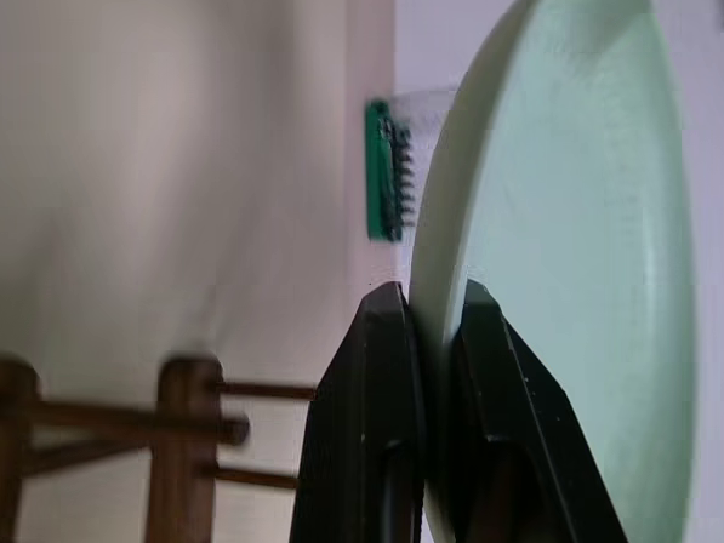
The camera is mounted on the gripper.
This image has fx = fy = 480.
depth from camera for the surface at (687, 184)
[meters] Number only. 0.202
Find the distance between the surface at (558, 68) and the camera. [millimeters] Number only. 138
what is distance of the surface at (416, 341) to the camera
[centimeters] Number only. 7.3
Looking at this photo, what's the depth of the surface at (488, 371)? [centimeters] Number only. 6.5
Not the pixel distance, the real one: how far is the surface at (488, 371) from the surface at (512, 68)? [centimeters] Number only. 4.8
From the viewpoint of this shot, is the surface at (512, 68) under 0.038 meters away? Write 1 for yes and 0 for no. 0
